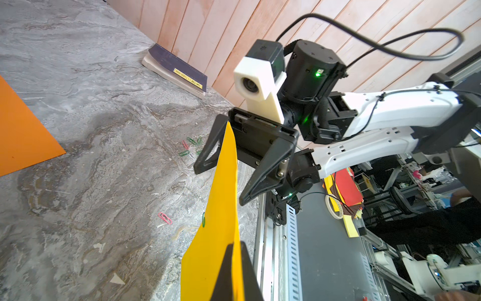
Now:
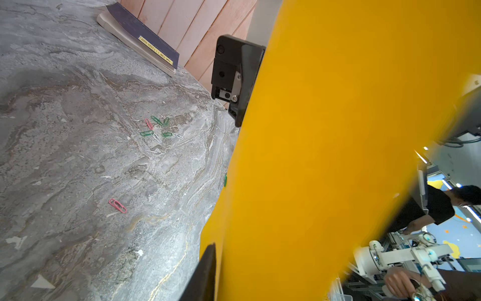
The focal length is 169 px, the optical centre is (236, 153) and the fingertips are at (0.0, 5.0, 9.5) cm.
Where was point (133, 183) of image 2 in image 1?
[175, 198]
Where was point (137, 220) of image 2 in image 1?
[180, 230]
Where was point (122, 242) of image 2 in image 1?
[169, 249]
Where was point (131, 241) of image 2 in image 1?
[176, 249]
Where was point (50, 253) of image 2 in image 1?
[120, 256]
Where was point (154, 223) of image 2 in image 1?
[193, 233]
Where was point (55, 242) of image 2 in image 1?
[123, 248]
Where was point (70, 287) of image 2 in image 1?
[135, 284]
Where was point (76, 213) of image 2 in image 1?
[136, 225]
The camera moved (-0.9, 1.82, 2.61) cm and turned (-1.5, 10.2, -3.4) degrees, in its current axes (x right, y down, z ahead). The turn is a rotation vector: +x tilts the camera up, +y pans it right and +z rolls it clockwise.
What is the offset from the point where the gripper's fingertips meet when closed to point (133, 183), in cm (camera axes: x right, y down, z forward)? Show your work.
Match in image 1: (175, 198)
Lens distortion: small
Corrected for the turn = (175, 198) rotated by (1.5, -10.2, 3.4) degrees = (136, 192)
Disparity in y = 192 - 183 = 9 px, too small to triangulate
Depth by eye ≈ 27.6 cm
Right of the camera ≈ -16.8 cm
Down from the camera ≈ 4.6 cm
Offset = (right, down, depth) - fingertips = (-16.8, 4.6, 27.6) - (0.0, 5.0, 9.5) = (-16.8, -0.4, 18.1) cm
Between the fingers? no
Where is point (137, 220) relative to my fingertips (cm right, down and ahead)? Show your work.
Match in image 1: (180, 230)
Lens distortion: small
Corrected for the turn = (180, 230) rotated by (1.5, -10.2, 3.4) degrees = (140, 226)
Disparity in y = 226 - 220 = 6 px, too small to triangulate
Depth by eye ≈ 25.6 cm
Right of the camera ≈ -15.0 cm
Down from the camera ≈ 9.5 cm
Offset = (right, down, depth) - fingertips = (-15.0, 9.5, 25.6) - (0.0, 5.0, 9.5) = (-15.0, 4.5, 16.1) cm
Between the fingers? no
